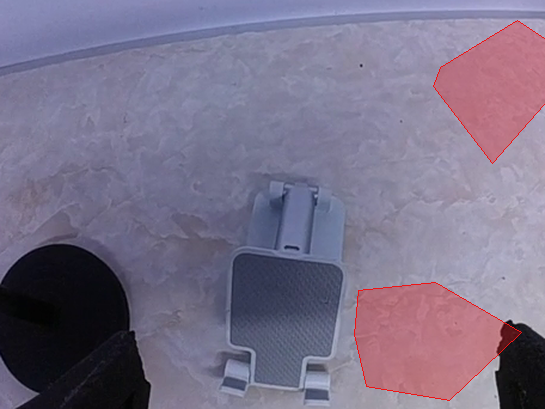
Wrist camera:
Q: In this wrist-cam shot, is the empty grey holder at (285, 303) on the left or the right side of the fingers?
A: left
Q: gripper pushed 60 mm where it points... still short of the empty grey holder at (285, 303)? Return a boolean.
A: True
